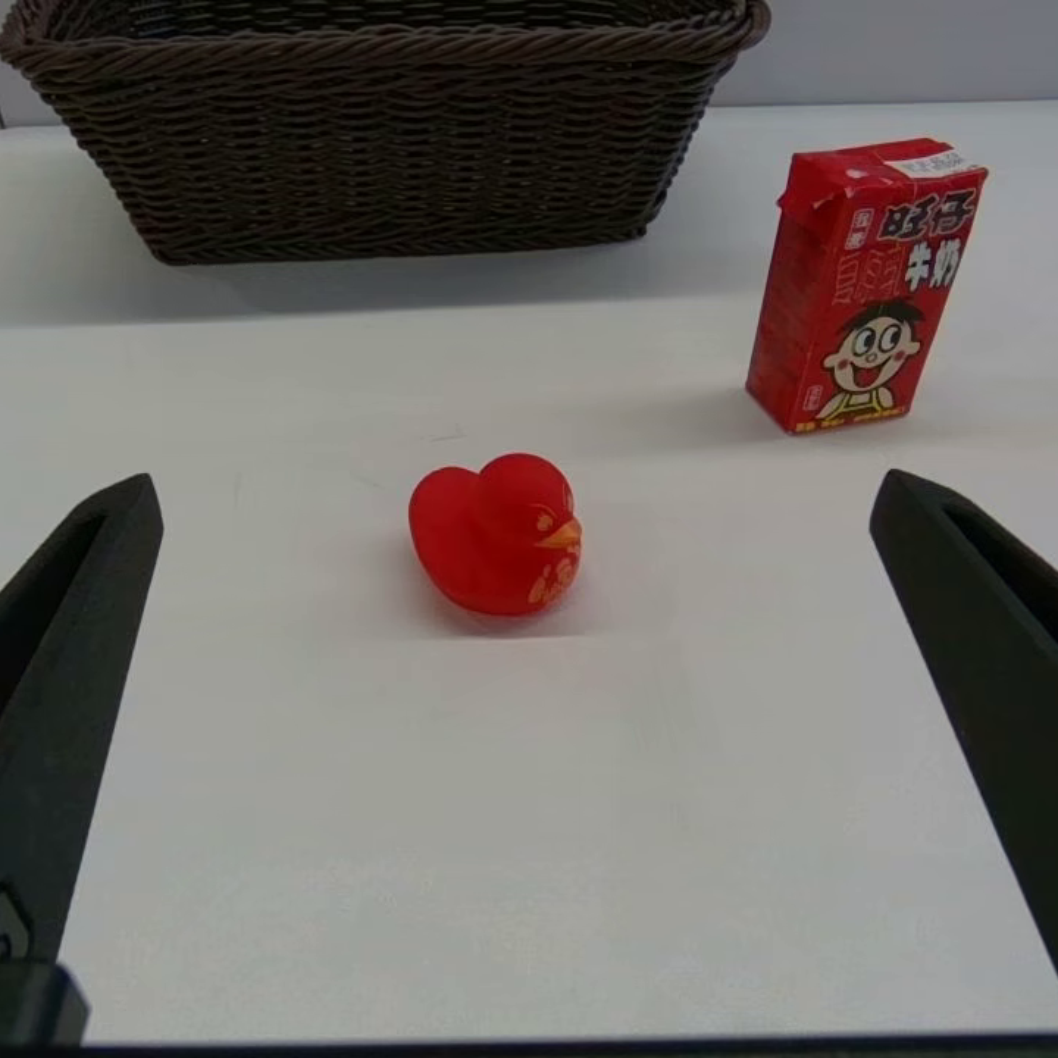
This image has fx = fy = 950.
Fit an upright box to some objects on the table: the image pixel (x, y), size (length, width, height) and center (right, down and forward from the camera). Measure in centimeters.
- red heart-shaped object: [504, 538], [4.9, 3.2, 3.7], [-1.1, 0.6, 25.4] cm

